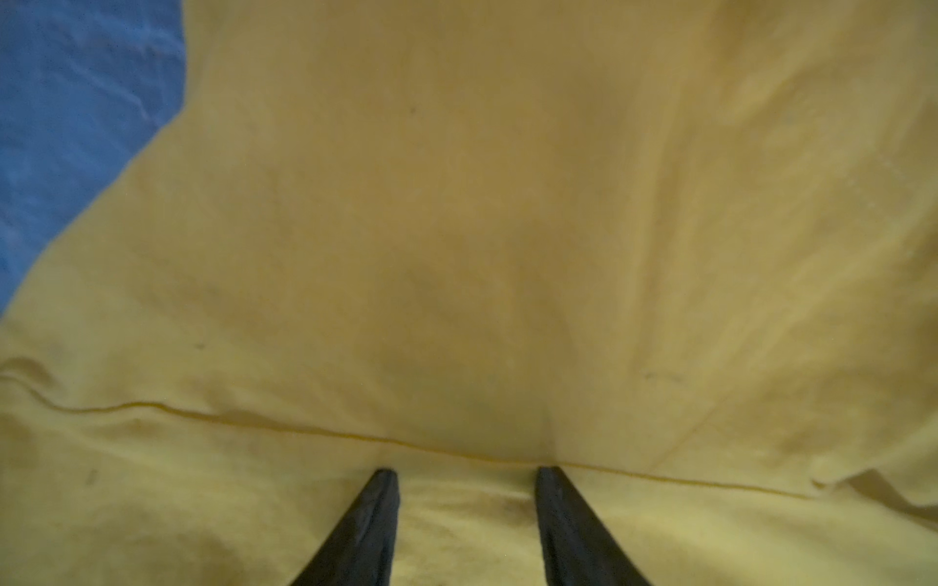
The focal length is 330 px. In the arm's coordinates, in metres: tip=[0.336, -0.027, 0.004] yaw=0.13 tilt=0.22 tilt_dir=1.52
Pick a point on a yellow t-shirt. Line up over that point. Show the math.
Yellow t-shirt: pixel (477, 240)
Going straight down, the gripper lands at: (467, 480)
Gap right in the image ≈ 0.002 m
Gap up in the image ≈ 0.064 m
Image right, in the arm's axes = (cos(yaw), sin(yaw)) = (cos(0.13), sin(0.13)) = (0.992, 0.130)
Image up, in the arm's axes = (-sin(yaw), cos(yaw)) = (-0.130, 0.992)
Move = gap right × image right + gap up × image up = 0.002 × (0.992, 0.130) + 0.064 × (-0.130, 0.992) = (-0.006, 0.064) m
Target = tip + move = (0.336, -0.027) + (-0.006, 0.064) = (0.330, 0.037) m
Length of the move = √((-0.006)² + 0.064²) = 0.064 m
Lined up before moving (within 0.02 m)? 0.064 ≥ 0.02, so no
